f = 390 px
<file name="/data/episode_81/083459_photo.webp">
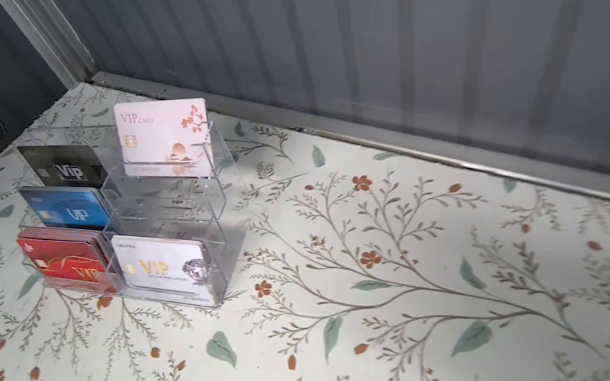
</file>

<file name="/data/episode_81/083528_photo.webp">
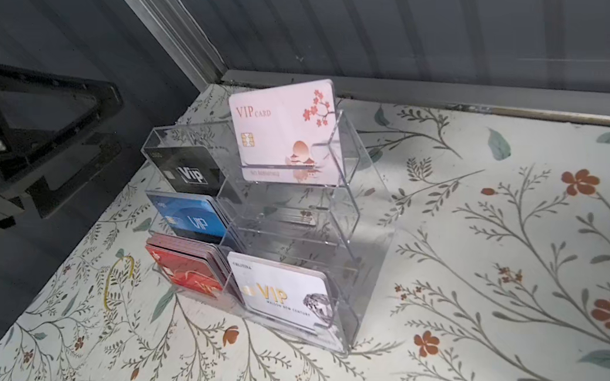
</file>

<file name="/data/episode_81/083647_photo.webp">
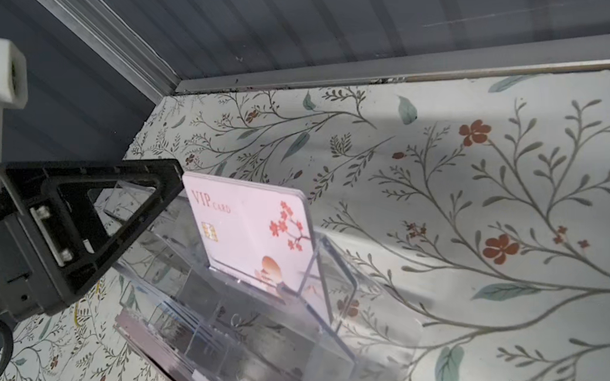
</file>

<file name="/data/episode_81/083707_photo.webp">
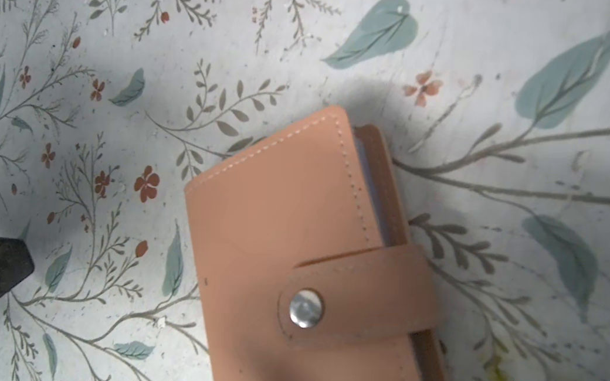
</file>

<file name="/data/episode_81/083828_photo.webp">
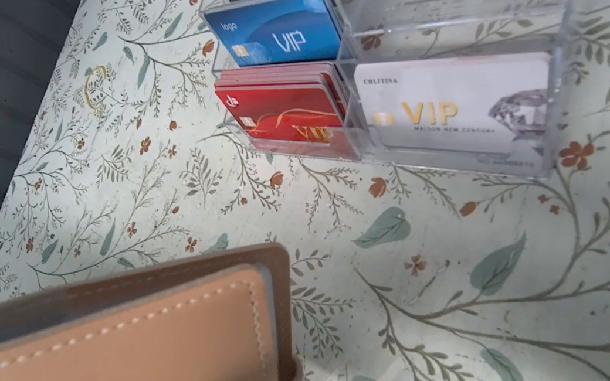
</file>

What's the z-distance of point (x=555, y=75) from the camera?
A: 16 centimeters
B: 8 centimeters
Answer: A
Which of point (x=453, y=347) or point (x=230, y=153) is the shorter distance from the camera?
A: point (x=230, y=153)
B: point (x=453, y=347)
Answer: B
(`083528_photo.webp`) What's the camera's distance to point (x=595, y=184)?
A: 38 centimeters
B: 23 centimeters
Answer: B
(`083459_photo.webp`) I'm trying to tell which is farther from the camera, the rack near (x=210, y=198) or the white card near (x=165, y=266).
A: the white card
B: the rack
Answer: B
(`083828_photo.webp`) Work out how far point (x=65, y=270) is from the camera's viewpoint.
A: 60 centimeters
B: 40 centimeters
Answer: B
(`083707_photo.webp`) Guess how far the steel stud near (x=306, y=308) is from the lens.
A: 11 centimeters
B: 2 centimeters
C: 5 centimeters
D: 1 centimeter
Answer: A
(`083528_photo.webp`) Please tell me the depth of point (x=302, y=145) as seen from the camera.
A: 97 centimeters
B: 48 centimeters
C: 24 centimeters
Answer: C
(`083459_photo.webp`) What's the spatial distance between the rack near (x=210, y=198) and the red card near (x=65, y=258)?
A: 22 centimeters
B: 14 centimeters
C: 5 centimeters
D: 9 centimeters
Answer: B
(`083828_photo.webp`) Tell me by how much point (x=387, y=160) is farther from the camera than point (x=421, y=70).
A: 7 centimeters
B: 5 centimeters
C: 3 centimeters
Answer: B
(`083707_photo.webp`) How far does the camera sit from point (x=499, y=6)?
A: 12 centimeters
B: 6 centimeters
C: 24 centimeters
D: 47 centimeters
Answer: A
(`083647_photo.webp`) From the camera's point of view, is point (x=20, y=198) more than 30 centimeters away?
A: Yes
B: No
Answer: B
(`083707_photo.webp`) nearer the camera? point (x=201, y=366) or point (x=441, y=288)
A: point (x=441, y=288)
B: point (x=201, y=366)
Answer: A
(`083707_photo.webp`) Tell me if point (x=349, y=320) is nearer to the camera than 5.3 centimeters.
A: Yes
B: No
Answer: B
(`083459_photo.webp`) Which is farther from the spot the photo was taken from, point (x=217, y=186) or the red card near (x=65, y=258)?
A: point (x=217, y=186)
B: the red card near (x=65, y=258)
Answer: A
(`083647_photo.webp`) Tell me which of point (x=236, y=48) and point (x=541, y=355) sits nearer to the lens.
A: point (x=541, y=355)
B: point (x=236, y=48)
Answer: A
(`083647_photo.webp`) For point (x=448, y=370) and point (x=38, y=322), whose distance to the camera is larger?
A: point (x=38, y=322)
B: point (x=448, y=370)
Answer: A
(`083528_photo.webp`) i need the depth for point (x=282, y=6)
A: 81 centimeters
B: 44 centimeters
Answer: B
